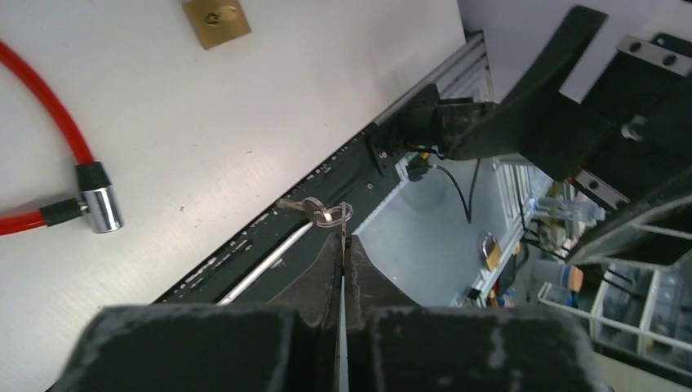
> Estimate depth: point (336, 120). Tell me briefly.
Around 496 mm.
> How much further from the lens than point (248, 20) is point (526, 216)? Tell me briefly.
Estimated 650 mm.
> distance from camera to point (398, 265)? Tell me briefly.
Maybe 632 mm.
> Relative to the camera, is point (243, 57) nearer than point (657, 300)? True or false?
true
